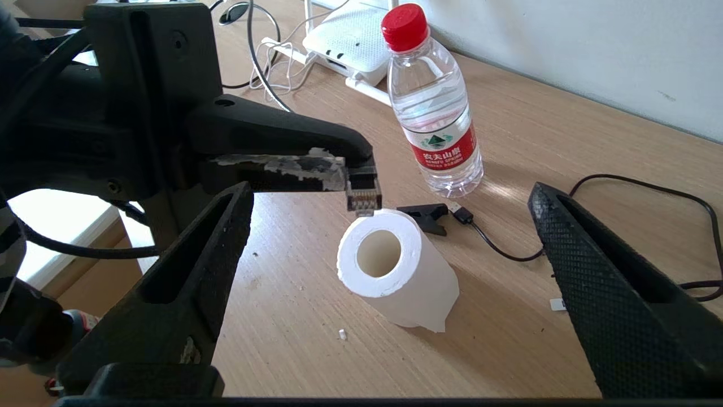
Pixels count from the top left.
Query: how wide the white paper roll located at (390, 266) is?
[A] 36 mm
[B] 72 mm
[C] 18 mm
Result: B
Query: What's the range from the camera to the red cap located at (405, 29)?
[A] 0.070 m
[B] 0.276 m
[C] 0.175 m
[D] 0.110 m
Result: B
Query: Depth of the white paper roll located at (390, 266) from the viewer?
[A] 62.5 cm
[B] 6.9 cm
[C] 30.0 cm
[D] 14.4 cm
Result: C
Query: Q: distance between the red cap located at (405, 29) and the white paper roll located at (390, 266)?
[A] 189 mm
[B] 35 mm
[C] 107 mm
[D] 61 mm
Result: A
